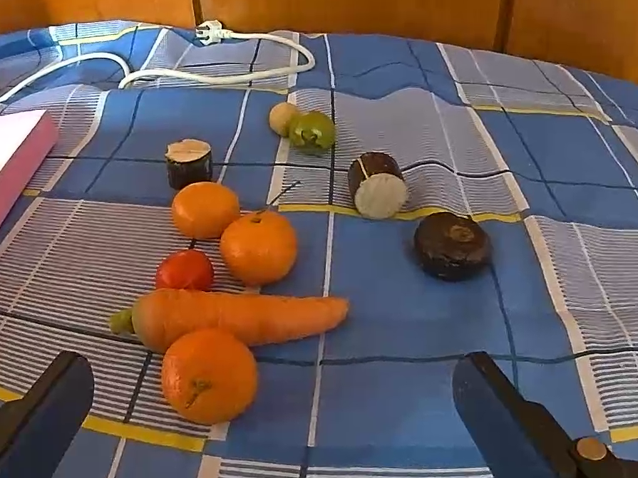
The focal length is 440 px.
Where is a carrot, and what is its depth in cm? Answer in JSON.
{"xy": [239, 315], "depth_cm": 18.5}
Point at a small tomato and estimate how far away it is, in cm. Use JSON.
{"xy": [184, 270], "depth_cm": 21.0}
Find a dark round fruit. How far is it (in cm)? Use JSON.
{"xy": [451, 244], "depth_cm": 21.7}
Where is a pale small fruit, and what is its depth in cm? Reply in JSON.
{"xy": [282, 117], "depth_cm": 33.0}
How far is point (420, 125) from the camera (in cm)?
33.2
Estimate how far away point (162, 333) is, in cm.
18.0
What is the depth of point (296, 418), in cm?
16.7
